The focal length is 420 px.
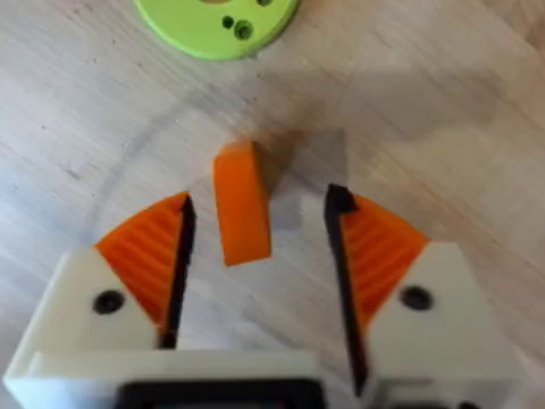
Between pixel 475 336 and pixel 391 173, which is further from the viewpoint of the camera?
pixel 391 173

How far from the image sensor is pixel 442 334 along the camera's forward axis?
0.148m

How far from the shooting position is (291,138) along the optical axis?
251 mm

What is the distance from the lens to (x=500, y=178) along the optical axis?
26.3 centimetres

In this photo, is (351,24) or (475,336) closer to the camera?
(475,336)

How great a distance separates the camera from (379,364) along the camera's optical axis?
13.7 centimetres

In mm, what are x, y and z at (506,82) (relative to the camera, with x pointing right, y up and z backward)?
(139, 73, -253)

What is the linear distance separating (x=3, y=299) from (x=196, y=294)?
0.123 m

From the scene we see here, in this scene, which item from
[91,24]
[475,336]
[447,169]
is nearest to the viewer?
[475,336]

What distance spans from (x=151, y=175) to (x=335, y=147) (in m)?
0.113

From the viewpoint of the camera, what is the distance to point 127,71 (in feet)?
0.781

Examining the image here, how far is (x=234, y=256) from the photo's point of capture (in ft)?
0.581

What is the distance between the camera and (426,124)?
25.4 cm

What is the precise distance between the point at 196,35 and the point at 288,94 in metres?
0.063

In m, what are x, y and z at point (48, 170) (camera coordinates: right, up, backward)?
(-0.136, 0.020, -0.245)

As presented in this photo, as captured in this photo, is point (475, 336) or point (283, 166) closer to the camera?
point (475, 336)

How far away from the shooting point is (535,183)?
0.265 metres

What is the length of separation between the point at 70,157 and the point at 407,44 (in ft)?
0.690

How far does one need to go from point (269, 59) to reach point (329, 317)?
0.543ft

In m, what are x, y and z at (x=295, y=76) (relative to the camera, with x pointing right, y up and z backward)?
(0.014, 0.075, -0.245)

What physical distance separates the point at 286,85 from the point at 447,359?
0.168 m

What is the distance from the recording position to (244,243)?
176mm

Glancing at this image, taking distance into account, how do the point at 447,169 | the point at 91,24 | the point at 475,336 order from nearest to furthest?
the point at 475,336, the point at 91,24, the point at 447,169
